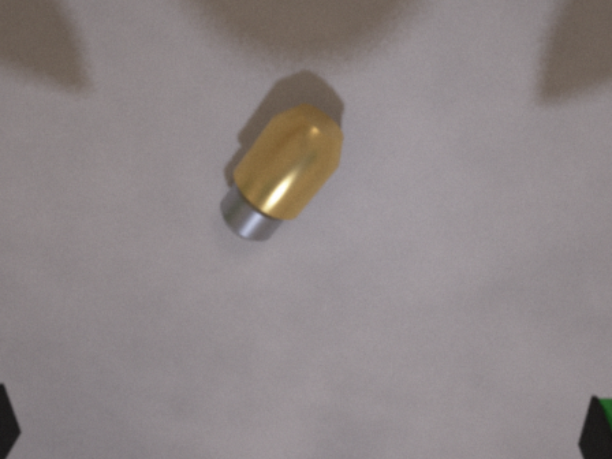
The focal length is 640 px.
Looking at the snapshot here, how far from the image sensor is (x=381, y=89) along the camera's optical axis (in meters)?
0.18

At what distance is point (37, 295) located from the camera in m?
0.22

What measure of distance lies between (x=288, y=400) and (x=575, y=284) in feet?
0.36

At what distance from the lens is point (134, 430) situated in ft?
0.84

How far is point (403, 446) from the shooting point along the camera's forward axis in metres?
0.25

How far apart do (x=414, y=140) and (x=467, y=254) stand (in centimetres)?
4.3

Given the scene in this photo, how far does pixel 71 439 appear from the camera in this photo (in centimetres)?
26.1

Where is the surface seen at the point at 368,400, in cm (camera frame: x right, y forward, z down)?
(2.3, 23.6, 6.4)

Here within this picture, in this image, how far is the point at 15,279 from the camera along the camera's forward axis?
0.726ft

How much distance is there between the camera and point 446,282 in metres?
0.21

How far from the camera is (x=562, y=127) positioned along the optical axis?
6.95 inches

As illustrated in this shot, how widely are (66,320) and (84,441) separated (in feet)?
0.21

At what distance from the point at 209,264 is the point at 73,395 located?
8.6 centimetres

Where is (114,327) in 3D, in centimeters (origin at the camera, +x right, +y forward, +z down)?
(-6.8, 22.8, 3.5)
